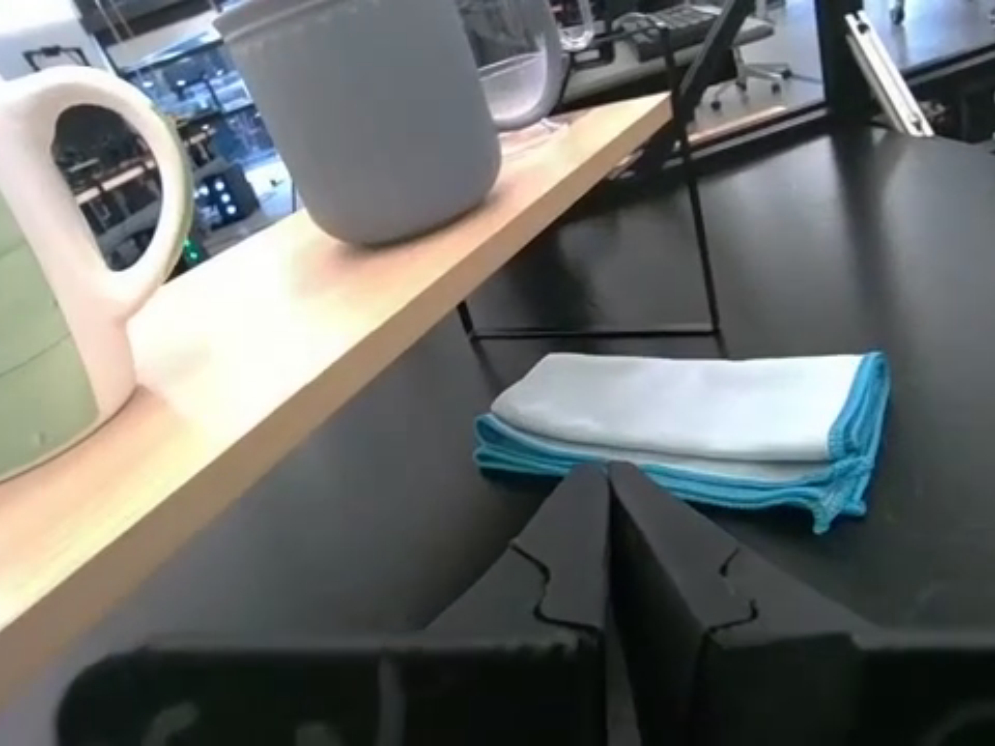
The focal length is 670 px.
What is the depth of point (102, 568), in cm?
13.3
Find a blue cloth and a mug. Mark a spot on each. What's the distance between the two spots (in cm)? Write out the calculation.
Blue cloth: pixel (821, 488), depth: about 26.9 cm
Mug: pixel (7, 307), depth: about 16.2 cm
Offset in the image plane: about 25.0 cm
Depth offset = 26.9 - 16.2 = 10.7 cm
Total distance = sqrt(offset in the image plane^2 + depth offset^2) = sqrt(25.0^2 + 10.7^2) = 27.2 cm
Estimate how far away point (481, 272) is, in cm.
23.4
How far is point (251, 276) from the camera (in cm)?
29.1
